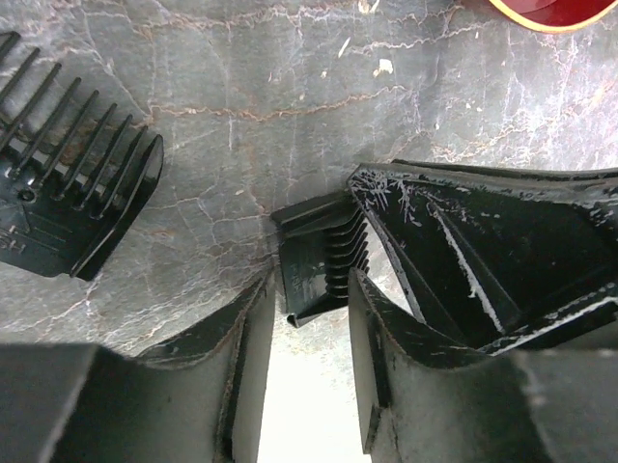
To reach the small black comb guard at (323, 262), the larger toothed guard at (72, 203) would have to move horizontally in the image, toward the right.
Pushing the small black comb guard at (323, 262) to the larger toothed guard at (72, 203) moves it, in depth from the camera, closer
